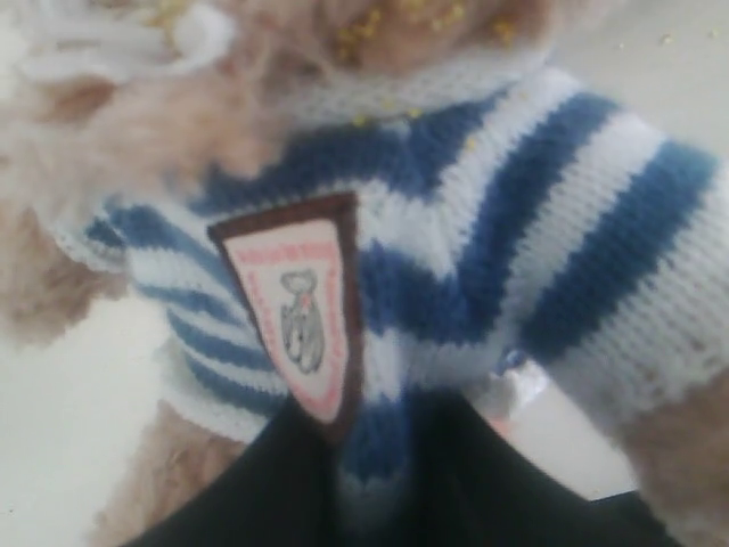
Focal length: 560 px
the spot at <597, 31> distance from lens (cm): 22.9
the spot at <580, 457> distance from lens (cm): 29.6
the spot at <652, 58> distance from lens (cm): 22.9
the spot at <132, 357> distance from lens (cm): 31.3
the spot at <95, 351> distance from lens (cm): 31.6
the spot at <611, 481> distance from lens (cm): 29.9
